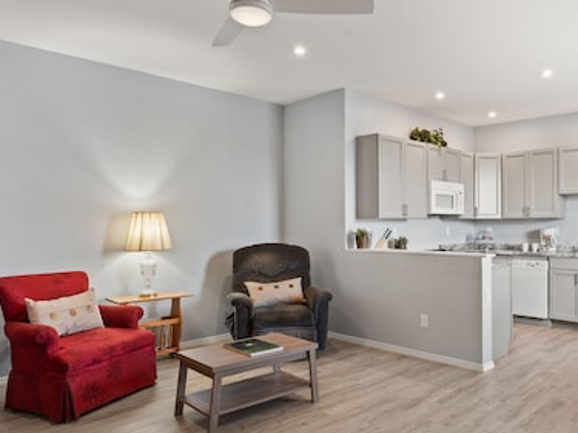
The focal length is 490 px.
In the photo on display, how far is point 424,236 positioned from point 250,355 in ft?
12.1

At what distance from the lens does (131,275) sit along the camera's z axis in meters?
4.93

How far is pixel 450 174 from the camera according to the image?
6173 mm

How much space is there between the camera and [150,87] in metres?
5.11

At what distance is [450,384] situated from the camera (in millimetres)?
3740

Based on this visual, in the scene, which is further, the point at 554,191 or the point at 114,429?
the point at 554,191

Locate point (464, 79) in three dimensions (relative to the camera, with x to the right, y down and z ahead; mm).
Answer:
(1815, -1412, 4832)

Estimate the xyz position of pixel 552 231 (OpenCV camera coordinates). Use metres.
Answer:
(3.58, 0.20, 6.16)

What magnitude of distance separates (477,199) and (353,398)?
4030mm

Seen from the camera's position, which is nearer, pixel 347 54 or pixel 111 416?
pixel 111 416

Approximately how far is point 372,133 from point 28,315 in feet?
12.2

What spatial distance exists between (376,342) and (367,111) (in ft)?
8.52

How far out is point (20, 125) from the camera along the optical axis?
442 centimetres

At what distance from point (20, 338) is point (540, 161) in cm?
595

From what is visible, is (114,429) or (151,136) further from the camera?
(151,136)

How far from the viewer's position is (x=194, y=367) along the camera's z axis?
319 cm

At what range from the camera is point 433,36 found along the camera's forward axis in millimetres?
3790

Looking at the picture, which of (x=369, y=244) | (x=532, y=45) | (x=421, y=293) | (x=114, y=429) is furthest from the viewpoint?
(x=369, y=244)

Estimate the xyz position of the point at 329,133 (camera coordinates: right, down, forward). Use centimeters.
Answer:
(48, -94, 552)

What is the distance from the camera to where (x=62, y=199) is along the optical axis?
4.59m

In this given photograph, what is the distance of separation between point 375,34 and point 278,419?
2.94 metres

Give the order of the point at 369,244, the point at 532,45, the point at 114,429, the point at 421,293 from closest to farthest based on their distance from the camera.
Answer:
the point at 114,429
the point at 532,45
the point at 421,293
the point at 369,244

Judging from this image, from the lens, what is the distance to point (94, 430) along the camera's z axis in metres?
3.26
